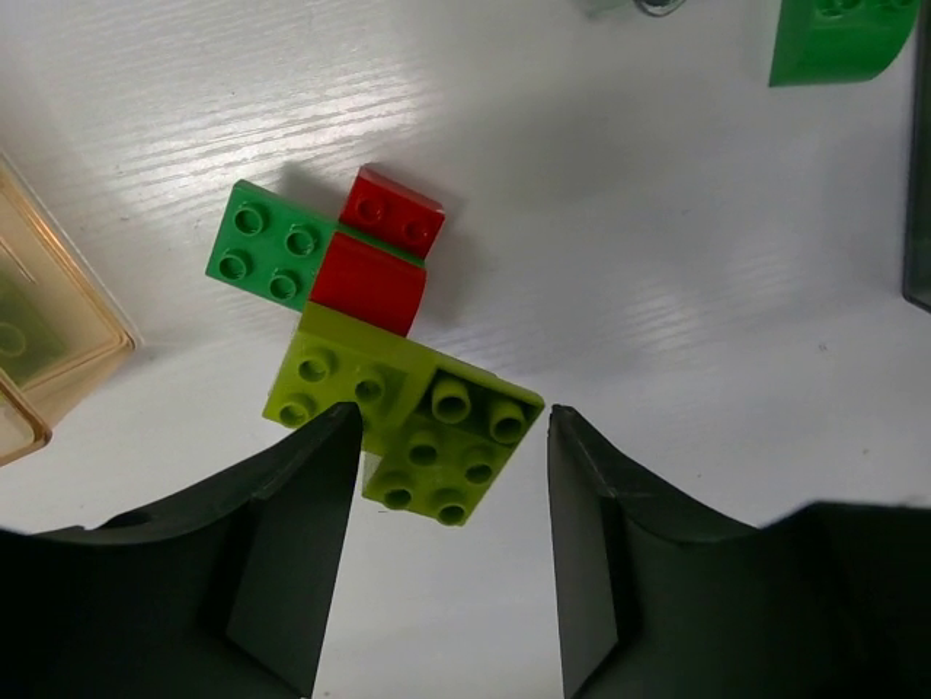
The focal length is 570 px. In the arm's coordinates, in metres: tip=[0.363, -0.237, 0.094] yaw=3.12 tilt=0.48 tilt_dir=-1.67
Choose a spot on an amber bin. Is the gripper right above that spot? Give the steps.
Amber bin: pixel (66, 338)
Going straight down, the gripper lands at: (442, 418)
Error right in the image ~ -0.136 m
Error up in the image ~ -0.002 m
Image right, in the arm's axes = (cos(yaw), sin(yaw)) = (cos(3.12), sin(3.12)) = (-1.000, 0.022)
Image up, in the arm's axes = (-sin(yaw), cos(yaw)) = (-0.022, -1.000)
Move = error right * image right + error up * image up = -0.136 * (-1.000, 0.022) + (-0.002) * (-0.022, -1.000) = (0.136, -0.001) m
Target = tip + move = (0.363, -0.237) + (0.136, -0.001) = (0.499, -0.238) m
Length of the move = sqrt(0.136**2 + (-0.001)**2) = 0.136 m
Lined up (within 0.02 m)? 0.136 >= 0.02, so no
